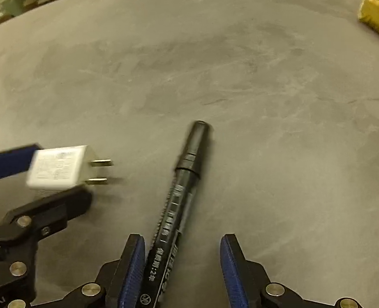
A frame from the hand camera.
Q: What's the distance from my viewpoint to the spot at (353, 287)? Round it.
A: 10 cm.
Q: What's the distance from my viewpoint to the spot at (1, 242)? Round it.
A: 8 cm.
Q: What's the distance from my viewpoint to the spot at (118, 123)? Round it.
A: 18 cm.
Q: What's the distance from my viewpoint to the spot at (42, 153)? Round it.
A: 15 cm.
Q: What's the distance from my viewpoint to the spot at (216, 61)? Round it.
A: 20 cm.
